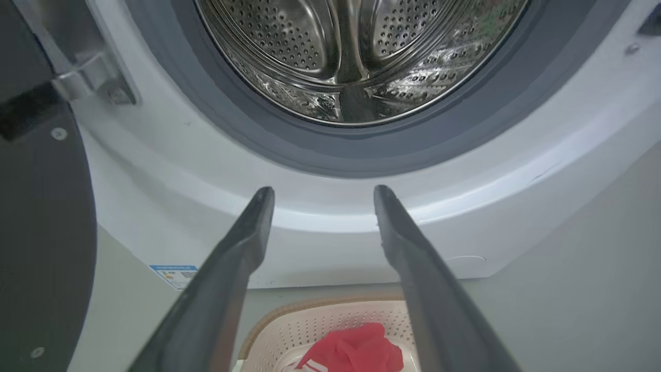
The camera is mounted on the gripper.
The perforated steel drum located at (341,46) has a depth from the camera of 55 centimetres.
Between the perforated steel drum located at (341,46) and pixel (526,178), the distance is 44 centimetres.
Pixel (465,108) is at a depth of 27 centimetres.
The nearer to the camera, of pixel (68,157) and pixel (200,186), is pixel (68,157).
